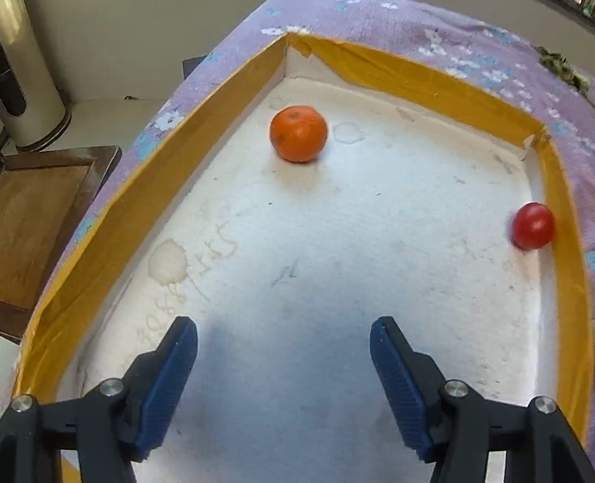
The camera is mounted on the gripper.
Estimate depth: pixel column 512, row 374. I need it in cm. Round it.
14 cm.
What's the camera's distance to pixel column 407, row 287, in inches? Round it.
6 in.
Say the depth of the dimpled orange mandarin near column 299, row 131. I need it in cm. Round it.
18 cm.
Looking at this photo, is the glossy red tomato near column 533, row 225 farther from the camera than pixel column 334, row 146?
No.
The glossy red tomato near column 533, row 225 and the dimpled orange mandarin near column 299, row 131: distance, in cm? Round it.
15 cm.
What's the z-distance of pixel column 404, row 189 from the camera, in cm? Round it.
19 cm.
